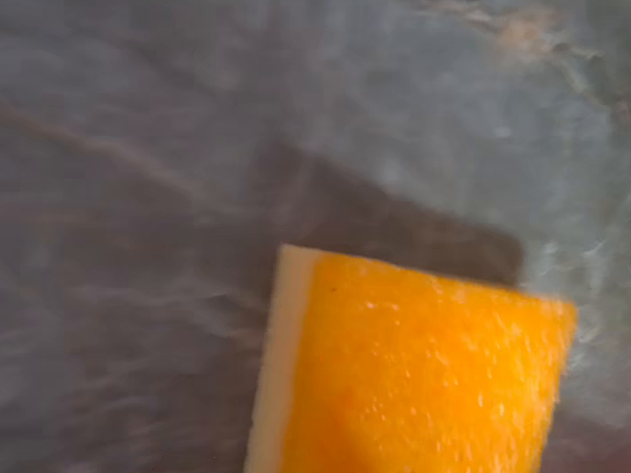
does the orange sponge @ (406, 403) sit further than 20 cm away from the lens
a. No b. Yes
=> a. No
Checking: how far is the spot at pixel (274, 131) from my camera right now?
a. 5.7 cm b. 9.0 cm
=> b. 9.0 cm
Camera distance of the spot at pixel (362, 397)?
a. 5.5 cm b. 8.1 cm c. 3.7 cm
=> b. 8.1 cm
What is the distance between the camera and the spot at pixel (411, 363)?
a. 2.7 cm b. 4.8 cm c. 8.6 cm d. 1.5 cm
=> c. 8.6 cm
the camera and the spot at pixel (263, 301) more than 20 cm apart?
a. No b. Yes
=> a. No
